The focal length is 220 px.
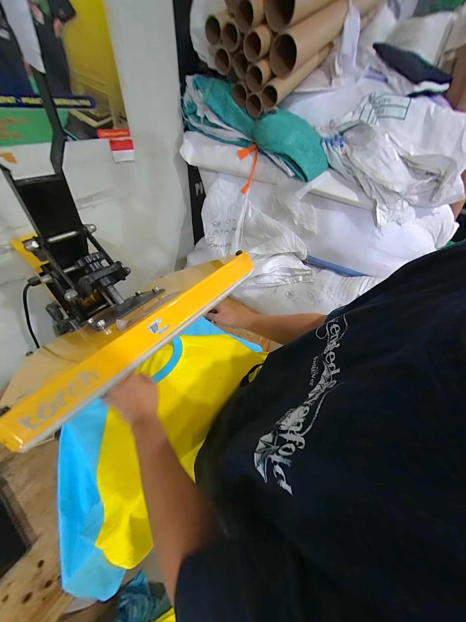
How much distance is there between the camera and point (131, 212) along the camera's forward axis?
0.777 meters

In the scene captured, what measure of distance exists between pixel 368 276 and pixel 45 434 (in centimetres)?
89.2

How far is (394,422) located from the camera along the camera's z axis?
31.2 cm

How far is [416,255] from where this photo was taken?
0.708 meters

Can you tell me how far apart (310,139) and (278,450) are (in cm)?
85.9

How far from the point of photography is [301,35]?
60.4cm

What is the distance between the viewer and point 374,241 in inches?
28.00

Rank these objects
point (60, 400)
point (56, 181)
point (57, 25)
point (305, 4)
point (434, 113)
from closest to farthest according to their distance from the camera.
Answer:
point (60, 400) → point (56, 181) → point (57, 25) → point (305, 4) → point (434, 113)

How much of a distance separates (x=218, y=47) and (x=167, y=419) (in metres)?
0.947

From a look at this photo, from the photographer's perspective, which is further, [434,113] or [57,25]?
[434,113]

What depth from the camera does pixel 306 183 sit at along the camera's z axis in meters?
0.707

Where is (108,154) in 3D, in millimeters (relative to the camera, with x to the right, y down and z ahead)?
(-363, -455, 631)

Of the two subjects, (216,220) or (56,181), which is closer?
(56,181)

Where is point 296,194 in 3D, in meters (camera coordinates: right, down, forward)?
(0.212, -0.390, 0.726)

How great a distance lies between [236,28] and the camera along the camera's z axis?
59.6 cm

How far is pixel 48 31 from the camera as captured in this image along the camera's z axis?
0.437 metres

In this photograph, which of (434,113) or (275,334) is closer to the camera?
(275,334)

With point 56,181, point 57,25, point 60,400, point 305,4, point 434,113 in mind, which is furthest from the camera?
point 434,113

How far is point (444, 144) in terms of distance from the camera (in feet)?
2.343

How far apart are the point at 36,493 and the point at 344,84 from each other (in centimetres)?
153.0

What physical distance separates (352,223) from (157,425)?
2.650 ft

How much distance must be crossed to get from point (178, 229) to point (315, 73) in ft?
2.538

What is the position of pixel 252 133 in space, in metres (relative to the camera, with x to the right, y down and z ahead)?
(0.066, -0.596, 0.727)
